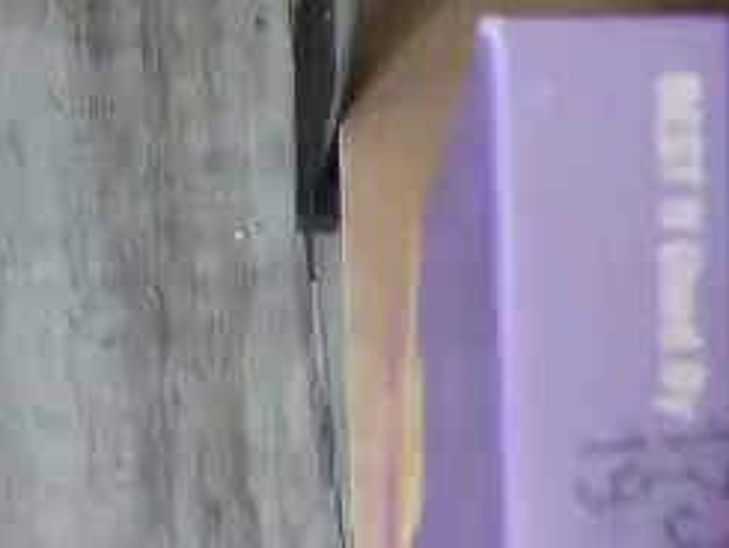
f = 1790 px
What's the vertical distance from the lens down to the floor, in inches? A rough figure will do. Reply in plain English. The camera is at 15 inches.
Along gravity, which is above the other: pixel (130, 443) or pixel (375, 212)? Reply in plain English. It's pixel (375, 212).
